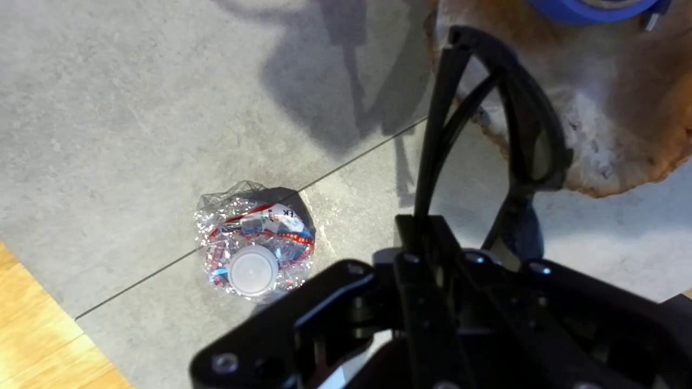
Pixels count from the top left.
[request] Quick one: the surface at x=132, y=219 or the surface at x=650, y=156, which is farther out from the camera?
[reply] Of the surface at x=650, y=156 and the surface at x=132, y=219, the one sitting further away is the surface at x=132, y=219.
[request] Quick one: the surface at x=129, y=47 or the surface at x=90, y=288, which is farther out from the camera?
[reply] Of the surface at x=90, y=288 and the surface at x=129, y=47, the one sitting further away is the surface at x=90, y=288.
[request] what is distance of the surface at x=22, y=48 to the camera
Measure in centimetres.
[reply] The surface at x=22, y=48 is at a depth of 23.9 centimetres.
